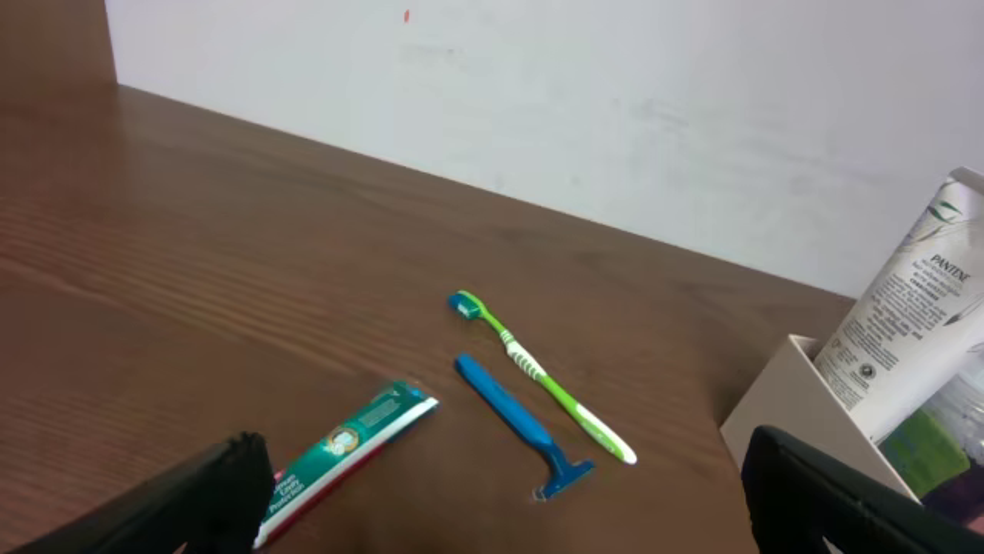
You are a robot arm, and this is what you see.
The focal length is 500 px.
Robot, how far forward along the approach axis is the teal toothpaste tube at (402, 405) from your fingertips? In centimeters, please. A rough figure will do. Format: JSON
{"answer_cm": 16}
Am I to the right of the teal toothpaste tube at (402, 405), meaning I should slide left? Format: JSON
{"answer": true}
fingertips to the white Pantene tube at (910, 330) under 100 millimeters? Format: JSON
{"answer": false}
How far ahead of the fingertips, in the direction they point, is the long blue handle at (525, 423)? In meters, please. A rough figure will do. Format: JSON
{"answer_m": 0.16}
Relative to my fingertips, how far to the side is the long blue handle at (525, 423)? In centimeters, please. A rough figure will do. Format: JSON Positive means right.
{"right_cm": 2}
